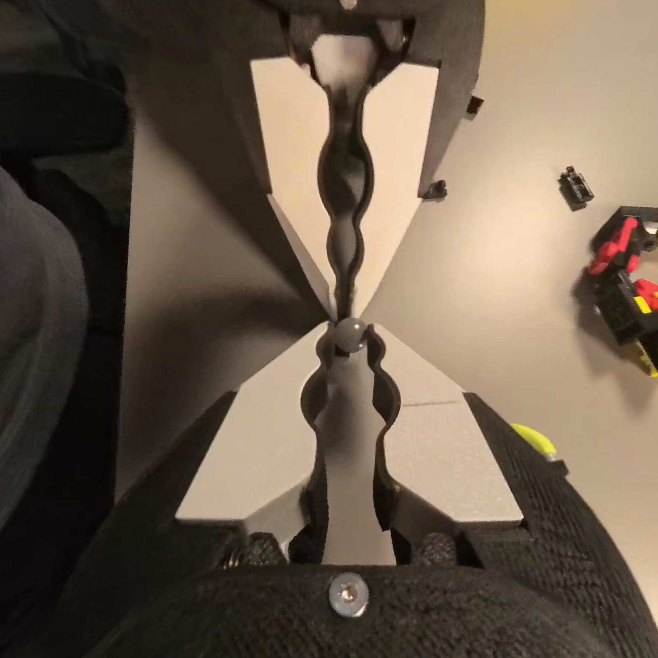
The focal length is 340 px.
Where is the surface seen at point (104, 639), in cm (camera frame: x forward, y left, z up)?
(4.8, 3.2, -4.5)

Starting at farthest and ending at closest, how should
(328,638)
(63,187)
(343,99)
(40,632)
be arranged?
(63,187), (40,632), (343,99), (328,638)

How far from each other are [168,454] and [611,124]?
0.277 metres

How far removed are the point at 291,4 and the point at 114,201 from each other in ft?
3.879

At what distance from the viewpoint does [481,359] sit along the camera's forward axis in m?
0.161

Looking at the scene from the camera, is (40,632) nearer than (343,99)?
No

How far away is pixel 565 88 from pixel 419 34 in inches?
6.11

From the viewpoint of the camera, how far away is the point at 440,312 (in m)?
0.172

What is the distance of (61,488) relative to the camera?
0.212 m

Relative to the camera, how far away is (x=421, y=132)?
129 mm

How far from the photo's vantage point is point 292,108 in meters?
0.129

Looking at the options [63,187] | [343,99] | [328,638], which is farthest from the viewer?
[63,187]

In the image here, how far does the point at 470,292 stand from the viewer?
0.174m

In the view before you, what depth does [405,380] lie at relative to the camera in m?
0.098

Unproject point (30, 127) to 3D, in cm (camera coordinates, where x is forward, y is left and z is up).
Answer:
(35.2, 26.9, 18.0)

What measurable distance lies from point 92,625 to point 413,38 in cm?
16.7

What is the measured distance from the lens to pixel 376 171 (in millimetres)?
135

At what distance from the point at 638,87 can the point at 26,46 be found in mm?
1858

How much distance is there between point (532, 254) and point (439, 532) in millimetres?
164

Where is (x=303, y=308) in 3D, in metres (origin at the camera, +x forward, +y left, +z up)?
(0.181, 0.012, 0.009)

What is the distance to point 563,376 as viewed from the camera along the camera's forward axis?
15.4 cm

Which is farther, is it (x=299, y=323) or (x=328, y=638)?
(x=299, y=323)

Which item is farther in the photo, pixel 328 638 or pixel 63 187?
pixel 63 187
